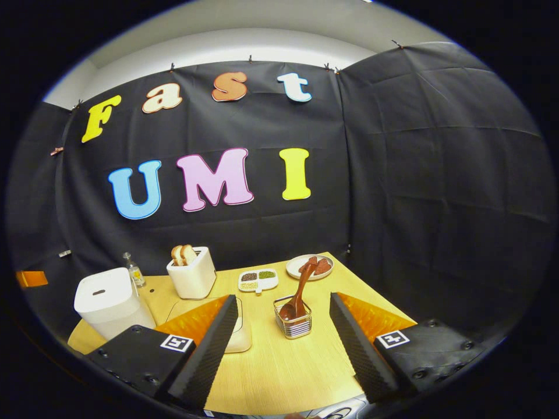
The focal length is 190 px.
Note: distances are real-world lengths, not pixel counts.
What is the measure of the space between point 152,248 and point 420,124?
154.8 centimetres

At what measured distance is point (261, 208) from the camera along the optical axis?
95.7 cm

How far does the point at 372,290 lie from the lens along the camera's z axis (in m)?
0.529

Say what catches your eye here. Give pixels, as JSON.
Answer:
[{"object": "pale ceiling strip", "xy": [233, 43]}, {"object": "wooden table", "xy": [280, 361]}]

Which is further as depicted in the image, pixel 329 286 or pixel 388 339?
pixel 329 286

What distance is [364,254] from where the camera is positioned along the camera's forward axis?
1.056 m

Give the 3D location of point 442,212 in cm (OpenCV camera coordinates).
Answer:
(74.6, 1.1, 61.1)

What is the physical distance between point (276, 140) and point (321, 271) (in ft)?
2.542

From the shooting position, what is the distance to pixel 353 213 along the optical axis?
1.121m

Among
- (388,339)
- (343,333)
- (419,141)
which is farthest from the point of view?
(419,141)

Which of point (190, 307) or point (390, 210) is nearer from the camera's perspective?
point (190, 307)

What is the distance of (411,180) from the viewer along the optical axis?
753 mm

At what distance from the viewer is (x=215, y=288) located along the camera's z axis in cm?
66.9

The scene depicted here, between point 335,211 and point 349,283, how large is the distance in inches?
23.72

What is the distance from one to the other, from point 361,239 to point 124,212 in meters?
1.374

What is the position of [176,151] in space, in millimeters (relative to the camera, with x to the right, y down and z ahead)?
(-505, -328, 777)

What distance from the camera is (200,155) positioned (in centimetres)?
82.0

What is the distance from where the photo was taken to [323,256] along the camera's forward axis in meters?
0.817
